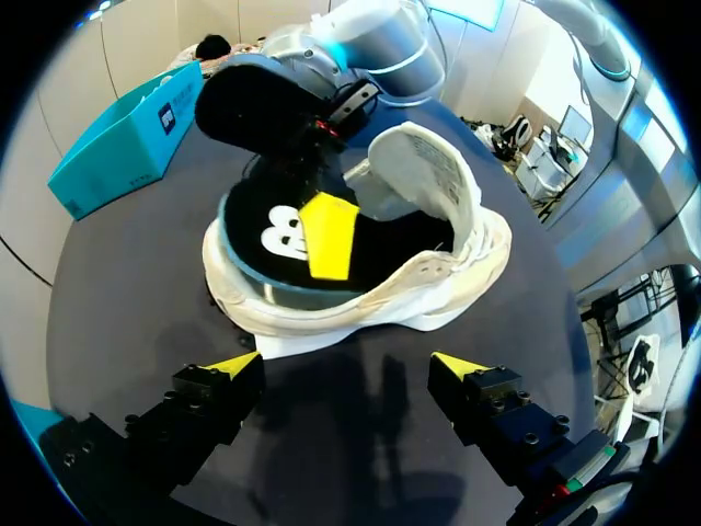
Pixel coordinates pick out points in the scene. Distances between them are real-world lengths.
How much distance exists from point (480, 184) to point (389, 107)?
10.57 inches

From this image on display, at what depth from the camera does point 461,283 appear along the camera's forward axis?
0.174 m

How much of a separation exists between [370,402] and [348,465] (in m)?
0.064

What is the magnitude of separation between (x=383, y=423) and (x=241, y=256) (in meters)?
0.177

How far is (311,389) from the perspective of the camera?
17.7cm

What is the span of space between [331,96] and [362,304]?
0.468 feet

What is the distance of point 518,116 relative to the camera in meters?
1.705

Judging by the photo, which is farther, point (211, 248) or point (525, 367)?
point (525, 367)

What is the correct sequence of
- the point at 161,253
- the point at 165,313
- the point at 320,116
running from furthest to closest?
the point at 161,253 → the point at 165,313 → the point at 320,116

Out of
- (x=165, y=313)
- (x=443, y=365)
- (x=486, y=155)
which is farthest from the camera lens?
(x=486, y=155)

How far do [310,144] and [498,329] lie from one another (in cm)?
25.7

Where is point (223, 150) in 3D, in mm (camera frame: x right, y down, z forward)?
(-207, -197, 310)

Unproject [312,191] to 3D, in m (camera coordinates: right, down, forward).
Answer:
(-0.018, -0.038, 0.110)

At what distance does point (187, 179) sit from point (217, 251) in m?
0.287

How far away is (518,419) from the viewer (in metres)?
0.046

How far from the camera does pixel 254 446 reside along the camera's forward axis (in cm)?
14.6

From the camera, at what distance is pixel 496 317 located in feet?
0.726

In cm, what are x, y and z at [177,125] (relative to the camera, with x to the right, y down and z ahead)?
(-33.9, -28.5, 30.0)

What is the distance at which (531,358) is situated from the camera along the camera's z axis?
0.199 meters

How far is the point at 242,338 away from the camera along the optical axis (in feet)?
0.623

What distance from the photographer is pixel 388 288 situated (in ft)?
0.400

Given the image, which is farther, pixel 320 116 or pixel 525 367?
pixel 525 367

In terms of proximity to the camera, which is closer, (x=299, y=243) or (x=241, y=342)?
(x=299, y=243)
